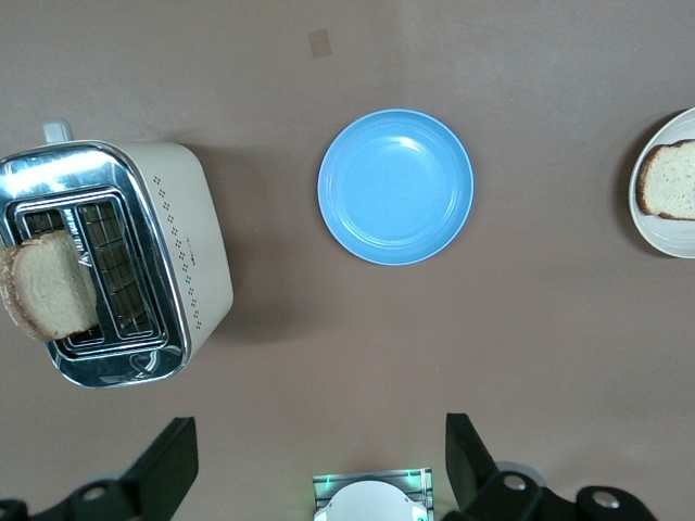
Query: Using the camera axes x right, y down, z forward, what are the x, y, z coordinates of the toaster in m?
Result: (-0.203, -0.059, 0.387)
Query: Using the camera's axis convention (x right, y down, z forward), give the vector in m that goes from the gripper's fingertips to the bread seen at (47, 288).
Result: (-0.272, -0.041, 0.223)
